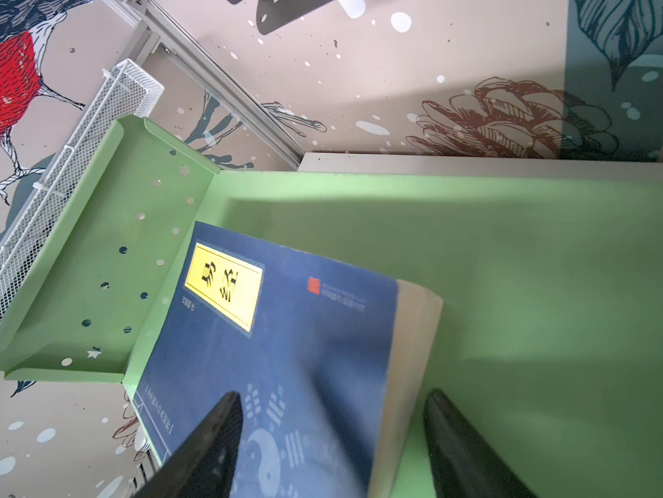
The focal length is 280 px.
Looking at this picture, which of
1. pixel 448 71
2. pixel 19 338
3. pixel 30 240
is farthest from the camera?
pixel 30 240

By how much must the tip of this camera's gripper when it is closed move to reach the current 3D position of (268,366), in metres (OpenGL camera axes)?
(-0.027, 0.001, -0.027)

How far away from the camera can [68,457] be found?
21.58 inches

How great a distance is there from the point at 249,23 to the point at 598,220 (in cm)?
49.4

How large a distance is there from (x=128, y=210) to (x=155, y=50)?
1.308 feet

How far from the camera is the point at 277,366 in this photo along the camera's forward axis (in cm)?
11.8

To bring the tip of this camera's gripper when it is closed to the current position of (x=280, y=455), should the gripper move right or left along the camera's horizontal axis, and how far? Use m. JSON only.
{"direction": "left", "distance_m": 0.019}

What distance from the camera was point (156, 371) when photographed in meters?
0.192

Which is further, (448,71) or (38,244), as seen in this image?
(38,244)

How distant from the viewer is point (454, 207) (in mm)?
118

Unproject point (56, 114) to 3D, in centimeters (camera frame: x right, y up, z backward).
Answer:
(-42.5, 19.5, -43.4)

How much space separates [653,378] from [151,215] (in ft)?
0.995

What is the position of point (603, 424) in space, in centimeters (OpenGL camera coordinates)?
(7.3, -4.4, -7.4)

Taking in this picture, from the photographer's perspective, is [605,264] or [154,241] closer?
[605,264]

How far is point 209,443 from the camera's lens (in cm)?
7.2

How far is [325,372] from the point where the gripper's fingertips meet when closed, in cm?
1.0

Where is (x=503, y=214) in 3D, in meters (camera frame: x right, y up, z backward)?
(0.065, 0.012, -0.105)

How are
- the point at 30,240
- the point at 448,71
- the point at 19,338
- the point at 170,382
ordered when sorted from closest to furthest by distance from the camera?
1. the point at 170,382
2. the point at 19,338
3. the point at 448,71
4. the point at 30,240

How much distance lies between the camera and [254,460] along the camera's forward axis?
0.114 meters

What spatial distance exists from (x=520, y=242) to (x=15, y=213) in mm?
644

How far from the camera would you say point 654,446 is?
6.8 centimetres

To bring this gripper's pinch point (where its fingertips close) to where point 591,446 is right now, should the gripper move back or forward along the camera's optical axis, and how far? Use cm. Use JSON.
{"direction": "back", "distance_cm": 2.1}

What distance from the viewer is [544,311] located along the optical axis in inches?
3.47

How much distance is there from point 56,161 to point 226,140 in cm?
28.7

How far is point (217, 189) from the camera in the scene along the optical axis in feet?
0.858

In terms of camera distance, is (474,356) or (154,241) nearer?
(474,356)

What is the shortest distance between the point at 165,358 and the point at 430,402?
17.5cm
